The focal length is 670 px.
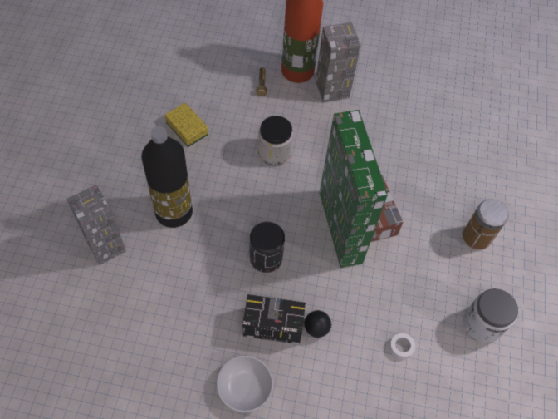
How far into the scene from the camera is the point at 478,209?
57.29 inches

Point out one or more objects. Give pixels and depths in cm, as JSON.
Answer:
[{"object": "box", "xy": [97, 224], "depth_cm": 134.6}, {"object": "jar", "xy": [275, 140], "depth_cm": 154.1}, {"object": "can", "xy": [485, 224], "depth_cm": 144.4}]

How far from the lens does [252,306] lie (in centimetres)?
137.2

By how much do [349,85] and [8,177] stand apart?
862 millimetres

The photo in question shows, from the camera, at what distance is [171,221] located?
59.42 inches

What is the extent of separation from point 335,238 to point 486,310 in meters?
0.35

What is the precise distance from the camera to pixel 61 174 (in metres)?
1.59

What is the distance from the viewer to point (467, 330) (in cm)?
143.7

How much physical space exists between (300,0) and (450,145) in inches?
20.14

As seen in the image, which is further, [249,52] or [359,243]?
[249,52]

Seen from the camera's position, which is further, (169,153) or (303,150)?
(303,150)

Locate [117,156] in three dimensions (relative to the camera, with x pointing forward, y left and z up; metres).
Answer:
(1.624, 0.394, 0.129)

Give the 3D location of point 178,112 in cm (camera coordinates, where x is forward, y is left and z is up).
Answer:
(165.6, 24.8, 24.0)

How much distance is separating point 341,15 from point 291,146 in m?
0.50

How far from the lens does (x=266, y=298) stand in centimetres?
138.3

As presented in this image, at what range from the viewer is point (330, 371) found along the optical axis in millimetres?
1390

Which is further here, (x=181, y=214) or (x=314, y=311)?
(x=181, y=214)

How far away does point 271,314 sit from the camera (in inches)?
53.76
